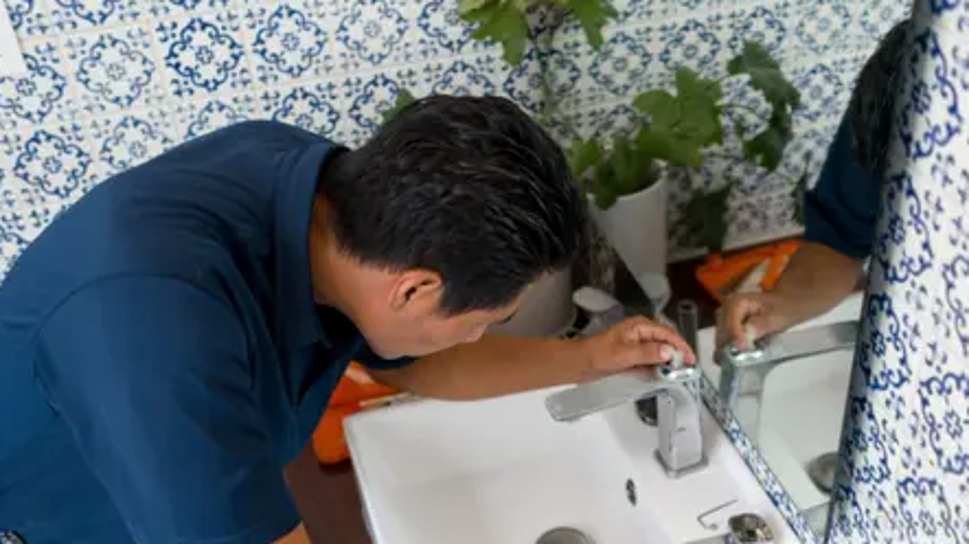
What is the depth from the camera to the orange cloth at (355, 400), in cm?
150.4
